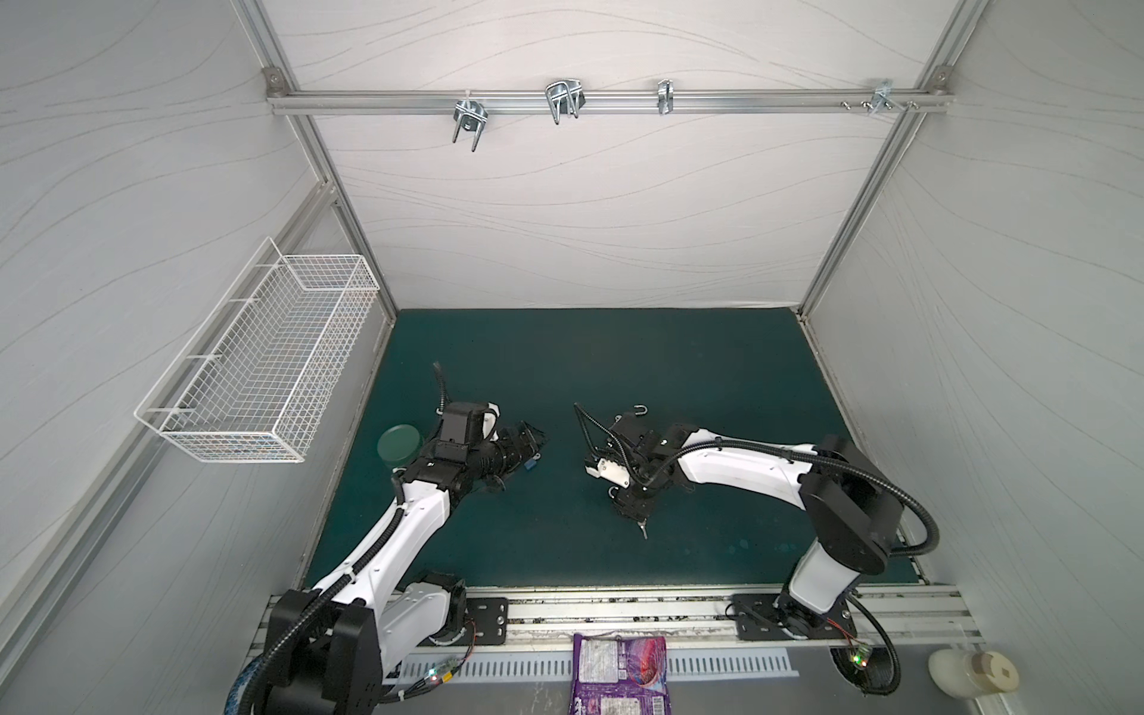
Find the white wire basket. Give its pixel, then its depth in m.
(258, 381), 0.696 m
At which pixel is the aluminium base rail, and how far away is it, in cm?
(548, 615), 76.5 cm
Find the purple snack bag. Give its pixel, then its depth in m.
(611, 674), 0.686 m
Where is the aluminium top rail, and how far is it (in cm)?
(280, 102), 78.2 cm
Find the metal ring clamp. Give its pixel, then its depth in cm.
(665, 102), 79.9 cm
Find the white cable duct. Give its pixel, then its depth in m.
(418, 672), 0.707 m
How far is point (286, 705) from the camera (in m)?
0.395
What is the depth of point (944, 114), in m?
0.816
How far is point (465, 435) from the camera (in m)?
0.658
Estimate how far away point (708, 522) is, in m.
0.874
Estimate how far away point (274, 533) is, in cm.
78.5
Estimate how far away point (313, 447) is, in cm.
61.8
